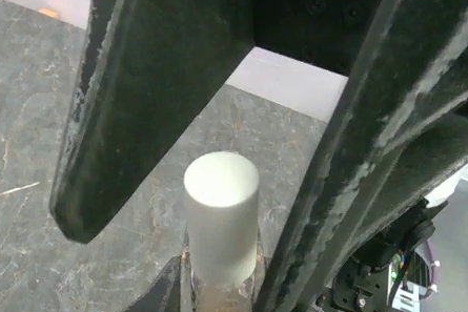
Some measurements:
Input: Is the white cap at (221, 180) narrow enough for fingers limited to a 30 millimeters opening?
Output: Yep
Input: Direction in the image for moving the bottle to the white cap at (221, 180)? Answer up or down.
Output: Up
